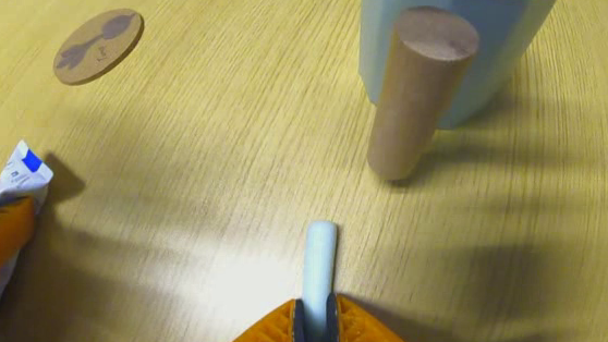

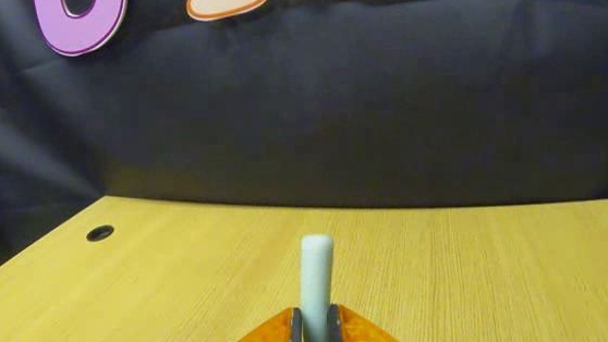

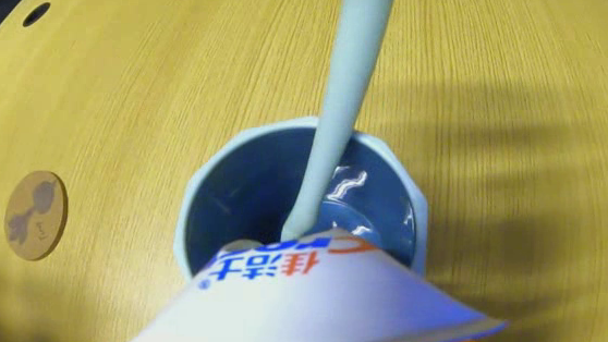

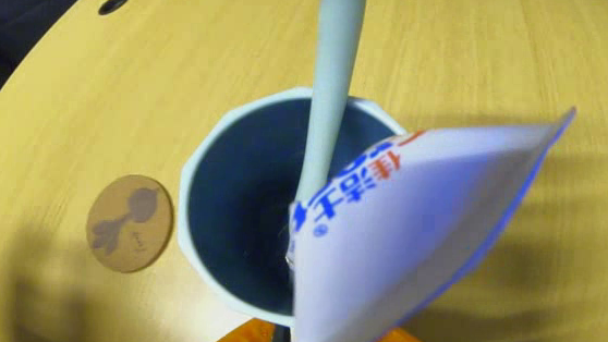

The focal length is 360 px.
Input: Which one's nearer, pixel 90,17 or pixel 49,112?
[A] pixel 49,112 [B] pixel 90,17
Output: A
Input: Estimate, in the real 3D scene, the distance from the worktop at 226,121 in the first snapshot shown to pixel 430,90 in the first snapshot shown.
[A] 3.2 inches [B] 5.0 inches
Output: B
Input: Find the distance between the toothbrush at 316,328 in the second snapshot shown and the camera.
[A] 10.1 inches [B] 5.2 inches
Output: B
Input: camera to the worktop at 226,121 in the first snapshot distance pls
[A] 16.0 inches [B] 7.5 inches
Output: B
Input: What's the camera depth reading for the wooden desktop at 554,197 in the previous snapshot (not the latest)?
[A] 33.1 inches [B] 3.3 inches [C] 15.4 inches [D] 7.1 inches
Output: D
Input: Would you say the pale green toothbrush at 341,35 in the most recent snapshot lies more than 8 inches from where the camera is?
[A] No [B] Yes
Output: A
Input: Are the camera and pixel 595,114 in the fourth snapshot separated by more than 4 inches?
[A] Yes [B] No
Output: A
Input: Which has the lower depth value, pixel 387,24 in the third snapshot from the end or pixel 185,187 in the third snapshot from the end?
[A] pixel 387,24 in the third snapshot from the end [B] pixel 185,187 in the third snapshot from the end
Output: A
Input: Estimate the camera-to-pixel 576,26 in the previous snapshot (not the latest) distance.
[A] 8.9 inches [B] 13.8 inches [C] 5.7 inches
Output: A
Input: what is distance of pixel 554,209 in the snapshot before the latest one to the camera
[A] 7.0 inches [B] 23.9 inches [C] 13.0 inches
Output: A
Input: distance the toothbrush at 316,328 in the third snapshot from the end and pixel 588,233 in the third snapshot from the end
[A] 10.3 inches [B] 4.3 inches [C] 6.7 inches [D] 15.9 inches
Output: D
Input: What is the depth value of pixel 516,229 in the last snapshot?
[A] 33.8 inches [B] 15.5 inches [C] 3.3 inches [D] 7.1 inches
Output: D
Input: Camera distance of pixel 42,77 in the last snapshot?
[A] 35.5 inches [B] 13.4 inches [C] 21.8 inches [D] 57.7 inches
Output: B
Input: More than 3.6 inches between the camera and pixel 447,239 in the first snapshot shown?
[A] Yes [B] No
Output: A
